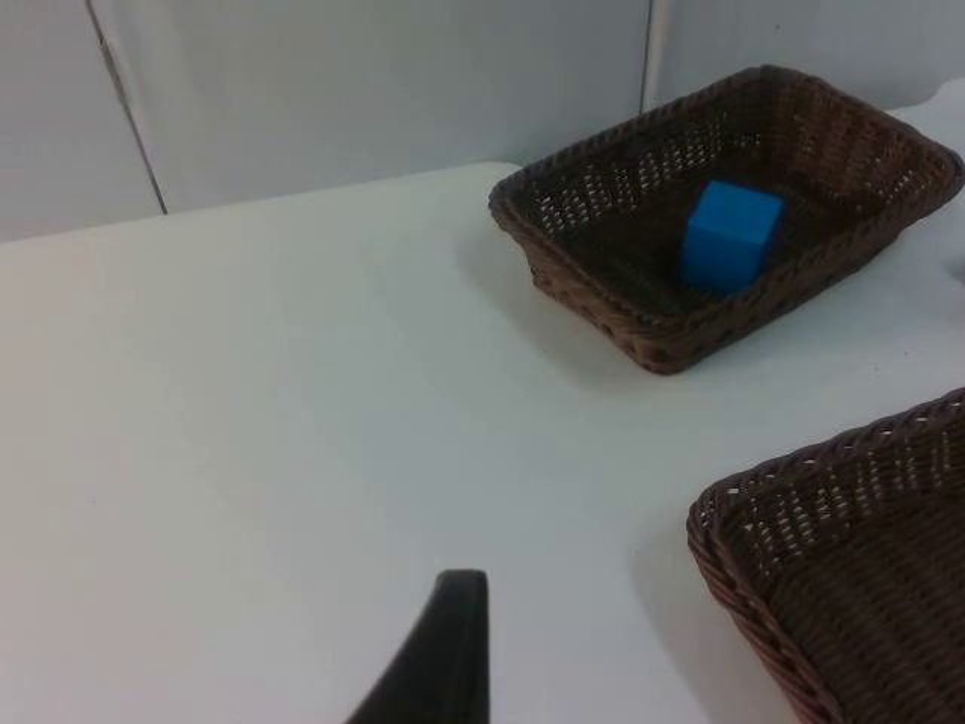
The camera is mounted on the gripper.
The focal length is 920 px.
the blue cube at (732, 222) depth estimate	0.60 m
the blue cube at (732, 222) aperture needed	0.05 m
